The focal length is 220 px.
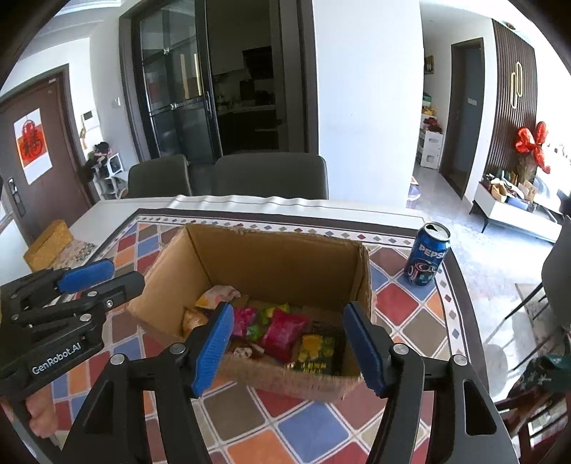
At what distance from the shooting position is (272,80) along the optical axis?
2643 millimetres

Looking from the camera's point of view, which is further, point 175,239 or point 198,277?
point 198,277

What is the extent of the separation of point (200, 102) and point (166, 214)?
45.58 inches

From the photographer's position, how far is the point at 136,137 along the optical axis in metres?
1.374

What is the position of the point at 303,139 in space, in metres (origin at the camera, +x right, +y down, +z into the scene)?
(0.097, -0.711, 1.352)

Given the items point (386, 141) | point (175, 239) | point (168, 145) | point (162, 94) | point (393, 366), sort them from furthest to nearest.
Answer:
point (168, 145)
point (162, 94)
point (386, 141)
point (175, 239)
point (393, 366)

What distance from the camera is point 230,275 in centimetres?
32.0

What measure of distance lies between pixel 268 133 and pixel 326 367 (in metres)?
3.357

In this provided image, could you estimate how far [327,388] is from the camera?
5.74 inches

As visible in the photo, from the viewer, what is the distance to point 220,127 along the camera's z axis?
1393mm

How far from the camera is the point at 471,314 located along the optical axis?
0.924 ft

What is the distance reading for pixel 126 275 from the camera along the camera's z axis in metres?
0.120

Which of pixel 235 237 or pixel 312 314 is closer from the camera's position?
pixel 235 237

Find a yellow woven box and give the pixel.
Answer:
(50, 245)

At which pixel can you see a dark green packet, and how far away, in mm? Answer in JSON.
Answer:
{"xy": [318, 352], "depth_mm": 245}

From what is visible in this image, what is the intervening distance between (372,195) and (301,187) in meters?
0.873

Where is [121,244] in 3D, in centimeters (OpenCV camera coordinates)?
(-49.0, -0.3, 50.8)

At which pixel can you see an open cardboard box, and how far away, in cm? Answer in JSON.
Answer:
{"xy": [286, 261], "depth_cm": 26.8}

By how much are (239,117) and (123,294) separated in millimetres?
3540

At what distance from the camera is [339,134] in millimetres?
1116

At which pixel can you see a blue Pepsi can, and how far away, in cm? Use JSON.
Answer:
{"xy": [427, 255], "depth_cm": 30.4}
